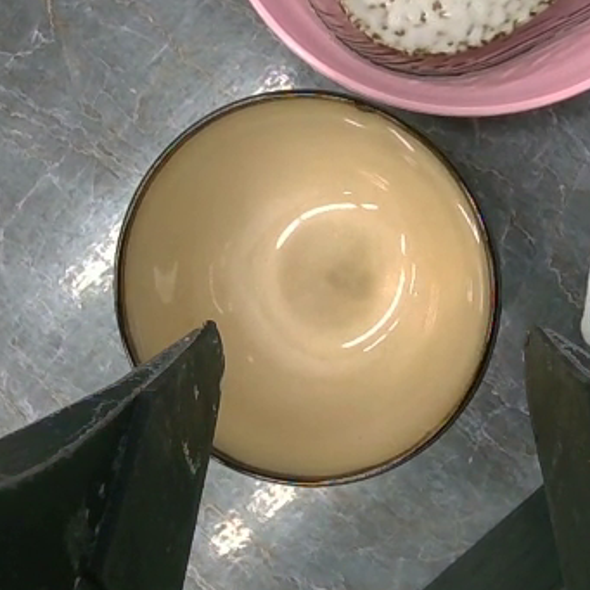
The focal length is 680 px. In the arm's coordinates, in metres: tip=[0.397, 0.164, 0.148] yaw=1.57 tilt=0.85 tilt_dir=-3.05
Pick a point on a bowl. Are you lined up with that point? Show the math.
Bowl: at (307, 279)
Spot straight below the gripper: (405, 300)
Error right in the picture ≈ -0.040 m
Error up in the picture ≈ 0.008 m
Picture right, in the arm's axes = (cos(yaw), sin(yaw)) = (cos(1.57), sin(1.57)) = (0.001, 1.000)
Picture up, in the arm's axes = (-sin(yaw), cos(yaw)) = (-1.000, 0.001)
Move = error right × picture right + error up × picture up = -0.040 × (0.001, 1.000) + 0.008 × (-1.000, 0.001) = (-0.008, -0.040) m
Target = tip + move = (0.397, 0.164) + (-0.008, -0.040) = (0.389, 0.124) m
Distance to move = √((-0.008)² + (-0.040)²) = 0.041 m
Lined up (within 0.02 m)? 0.041 ≥ 0.02, so no
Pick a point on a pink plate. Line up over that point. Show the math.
Pink plate: at (523, 71)
Spot straight below the gripper: (405, 300)
Error right in the picture ≈ 0.045 m
Error up in the picture ≈ 0.086 m
Picture right, in the arm's axes = (cos(yaw), sin(yaw)) = (cos(1.57), sin(1.57)) = (0.001, 1.000)
Picture up, in the arm's axes = (-sin(yaw), cos(yaw)) = (-1.000, 0.001)
Move = error right × picture right + error up × picture up = 0.045 × (0.001, 1.000) + 0.086 × (-1.000, 0.001) = (-0.086, 0.045) m
Target = tip + move = (0.397, 0.164) + (-0.086, 0.045) = (0.311, 0.209) m
Distance to move = √((-0.086)² + 0.045²) = 0.097 m
Already lined up (within 0.02 m)? 0.097 ≥ 0.02, so no
